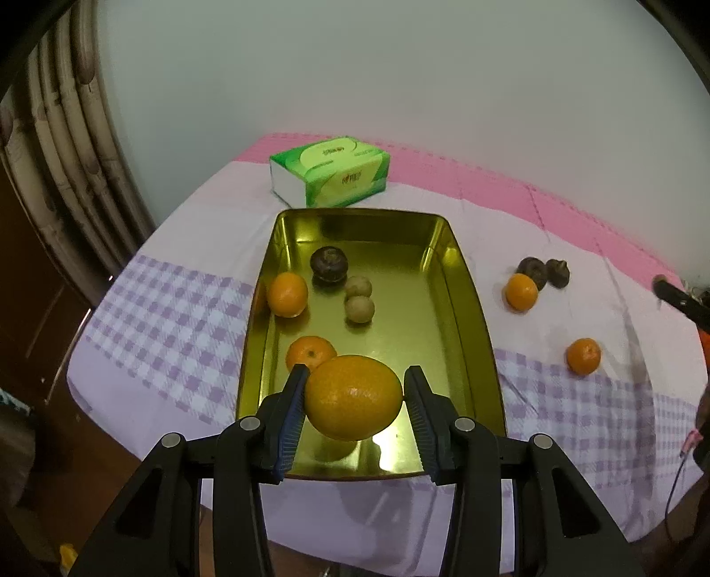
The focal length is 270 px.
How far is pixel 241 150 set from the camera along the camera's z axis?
56.2 centimetres

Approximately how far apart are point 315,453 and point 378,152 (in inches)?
13.82

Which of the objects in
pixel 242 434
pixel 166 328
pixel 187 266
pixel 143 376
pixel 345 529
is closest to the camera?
pixel 242 434

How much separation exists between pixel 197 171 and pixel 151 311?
2.003ft

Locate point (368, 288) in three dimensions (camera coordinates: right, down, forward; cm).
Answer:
(1.1, -1.1, 24.5)

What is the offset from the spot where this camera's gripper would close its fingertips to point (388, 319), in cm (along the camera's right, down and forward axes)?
(3.0, -1.7, 11.9)

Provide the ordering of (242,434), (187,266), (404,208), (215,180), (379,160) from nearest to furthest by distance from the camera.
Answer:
(242,434)
(187,266)
(379,160)
(404,208)
(215,180)

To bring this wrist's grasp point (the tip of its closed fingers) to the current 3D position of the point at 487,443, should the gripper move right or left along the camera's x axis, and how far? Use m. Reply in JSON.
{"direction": "right", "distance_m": 0.040}

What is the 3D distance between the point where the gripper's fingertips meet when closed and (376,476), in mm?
68

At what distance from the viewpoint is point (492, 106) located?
1.151 ft

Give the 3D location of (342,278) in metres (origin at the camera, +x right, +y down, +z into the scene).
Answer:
(-0.013, -0.021, 0.273)

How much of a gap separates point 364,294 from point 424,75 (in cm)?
41.6

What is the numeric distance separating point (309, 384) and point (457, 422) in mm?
58

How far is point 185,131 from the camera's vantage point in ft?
1.735

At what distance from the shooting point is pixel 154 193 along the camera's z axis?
0.745 meters

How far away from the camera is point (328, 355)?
0.654ft

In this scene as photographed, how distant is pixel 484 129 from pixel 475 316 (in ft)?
1.321

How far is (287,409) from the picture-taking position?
0.285ft

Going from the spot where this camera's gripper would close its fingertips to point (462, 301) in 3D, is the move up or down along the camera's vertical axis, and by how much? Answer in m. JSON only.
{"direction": "up", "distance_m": 0.034}

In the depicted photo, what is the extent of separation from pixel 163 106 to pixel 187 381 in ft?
2.479

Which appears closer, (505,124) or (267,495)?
(267,495)

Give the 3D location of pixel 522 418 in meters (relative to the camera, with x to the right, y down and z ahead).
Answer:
(0.150, 0.106, 0.195)

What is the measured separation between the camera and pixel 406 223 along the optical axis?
0.920 ft

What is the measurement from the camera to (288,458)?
0.252 ft

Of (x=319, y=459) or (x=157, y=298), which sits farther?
(x=157, y=298)

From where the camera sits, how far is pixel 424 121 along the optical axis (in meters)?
0.420
